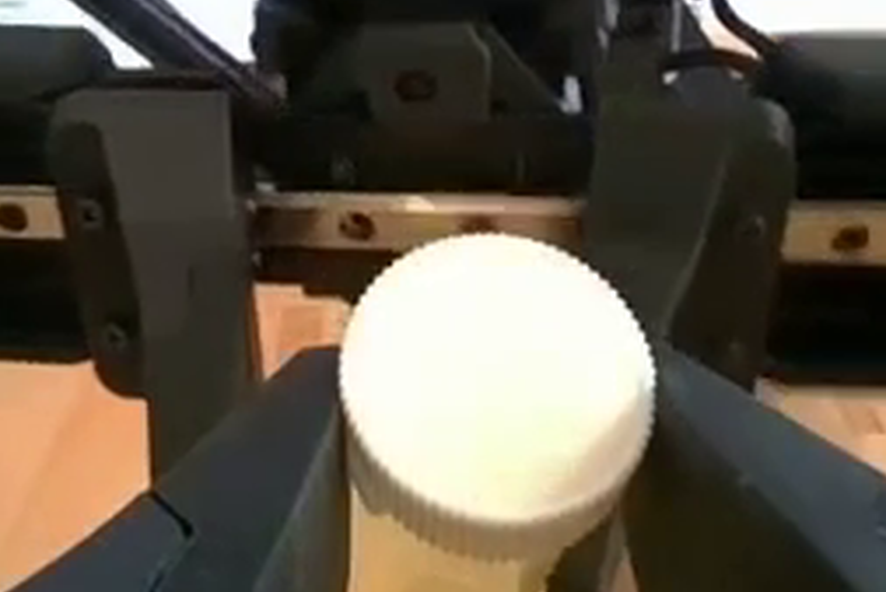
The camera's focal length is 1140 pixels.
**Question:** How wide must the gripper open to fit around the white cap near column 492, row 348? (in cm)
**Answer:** around 2.5 centimeters

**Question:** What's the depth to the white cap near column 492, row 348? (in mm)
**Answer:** around 94 millimeters

